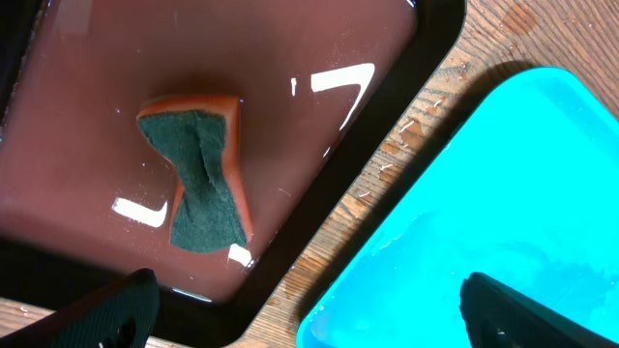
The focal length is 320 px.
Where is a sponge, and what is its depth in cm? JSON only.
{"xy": [188, 125], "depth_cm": 16.1}
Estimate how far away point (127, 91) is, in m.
0.176
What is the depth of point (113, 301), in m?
0.074
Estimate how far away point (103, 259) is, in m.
0.217
